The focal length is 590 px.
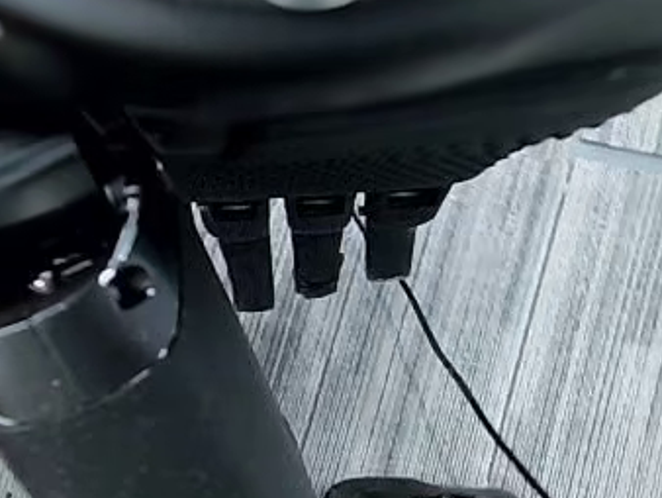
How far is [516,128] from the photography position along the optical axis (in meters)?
0.067

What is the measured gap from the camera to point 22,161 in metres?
0.063

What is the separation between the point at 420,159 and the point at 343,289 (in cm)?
54.6

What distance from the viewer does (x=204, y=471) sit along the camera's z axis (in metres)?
0.077

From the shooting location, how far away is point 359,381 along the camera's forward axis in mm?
588

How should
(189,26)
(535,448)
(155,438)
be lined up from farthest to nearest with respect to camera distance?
1. (535,448)
2. (155,438)
3. (189,26)

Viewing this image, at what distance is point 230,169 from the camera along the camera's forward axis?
0.068 meters

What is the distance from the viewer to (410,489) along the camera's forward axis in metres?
0.533

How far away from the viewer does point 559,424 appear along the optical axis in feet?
1.925

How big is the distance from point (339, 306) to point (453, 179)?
21.01 inches

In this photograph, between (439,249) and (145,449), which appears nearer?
(145,449)

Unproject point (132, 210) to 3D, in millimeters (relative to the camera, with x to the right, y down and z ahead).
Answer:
(-23, -5, 68)

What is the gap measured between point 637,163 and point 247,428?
67.0 cm

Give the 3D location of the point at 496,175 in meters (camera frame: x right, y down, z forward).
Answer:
(0.165, -0.071, 0.656)

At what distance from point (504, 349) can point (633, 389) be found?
125 mm

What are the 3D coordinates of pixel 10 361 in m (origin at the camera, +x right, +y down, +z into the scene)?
(-0.038, 0.013, 0.064)

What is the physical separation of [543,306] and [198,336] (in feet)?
1.937

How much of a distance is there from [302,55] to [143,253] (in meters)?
0.029

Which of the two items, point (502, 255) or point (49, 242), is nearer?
point (49, 242)

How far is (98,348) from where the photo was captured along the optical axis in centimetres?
6.6

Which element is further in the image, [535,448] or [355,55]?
[535,448]

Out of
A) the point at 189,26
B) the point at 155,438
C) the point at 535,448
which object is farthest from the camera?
the point at 535,448

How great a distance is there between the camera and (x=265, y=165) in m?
0.068
